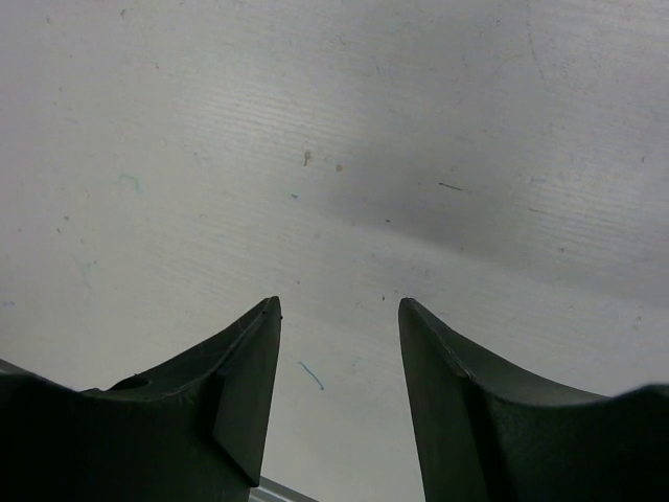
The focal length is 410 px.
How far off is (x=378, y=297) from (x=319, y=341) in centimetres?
5.0

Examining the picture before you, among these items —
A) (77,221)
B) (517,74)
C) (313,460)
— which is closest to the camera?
(517,74)

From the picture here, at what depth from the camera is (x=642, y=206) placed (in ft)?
0.494

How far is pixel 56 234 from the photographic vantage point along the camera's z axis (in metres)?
0.262

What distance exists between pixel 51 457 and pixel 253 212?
17.4 cm

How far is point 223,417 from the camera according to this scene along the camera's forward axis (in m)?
0.079

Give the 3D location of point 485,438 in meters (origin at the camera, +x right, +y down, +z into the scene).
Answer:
(0.021, 0.027, 0.061)

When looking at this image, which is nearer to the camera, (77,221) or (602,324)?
(602,324)

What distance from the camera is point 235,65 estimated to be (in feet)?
0.566

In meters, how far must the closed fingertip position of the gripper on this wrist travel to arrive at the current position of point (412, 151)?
0.070

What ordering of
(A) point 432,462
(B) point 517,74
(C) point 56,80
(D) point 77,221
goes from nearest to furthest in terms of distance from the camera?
(A) point 432,462 < (B) point 517,74 < (C) point 56,80 < (D) point 77,221

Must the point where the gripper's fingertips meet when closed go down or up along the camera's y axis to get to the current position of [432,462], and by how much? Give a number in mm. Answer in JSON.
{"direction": "down", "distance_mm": 31}

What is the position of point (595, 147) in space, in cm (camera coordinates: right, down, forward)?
(9.1, -3.9, 14.6)

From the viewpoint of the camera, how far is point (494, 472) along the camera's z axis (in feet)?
0.205

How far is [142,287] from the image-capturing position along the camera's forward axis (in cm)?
26.0

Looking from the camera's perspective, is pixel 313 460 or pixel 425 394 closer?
pixel 425 394

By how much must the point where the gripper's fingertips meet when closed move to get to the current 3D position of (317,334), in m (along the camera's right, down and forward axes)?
(-0.013, 0.025, 0.083)

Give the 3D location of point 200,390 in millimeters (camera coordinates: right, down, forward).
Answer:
(-24, 22, 69)

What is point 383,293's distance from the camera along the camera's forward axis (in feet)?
0.673

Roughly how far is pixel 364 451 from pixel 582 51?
248mm

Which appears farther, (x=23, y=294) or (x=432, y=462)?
(x=23, y=294)

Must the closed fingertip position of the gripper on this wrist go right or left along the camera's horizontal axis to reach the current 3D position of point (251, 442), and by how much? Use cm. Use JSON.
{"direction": "left", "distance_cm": 2.2}

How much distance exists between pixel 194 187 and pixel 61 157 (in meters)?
0.088

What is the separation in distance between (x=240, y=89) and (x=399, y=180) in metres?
0.079

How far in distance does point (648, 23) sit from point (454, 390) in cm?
13.2

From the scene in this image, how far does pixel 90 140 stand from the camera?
0.216 meters

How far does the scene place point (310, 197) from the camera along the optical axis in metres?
0.192
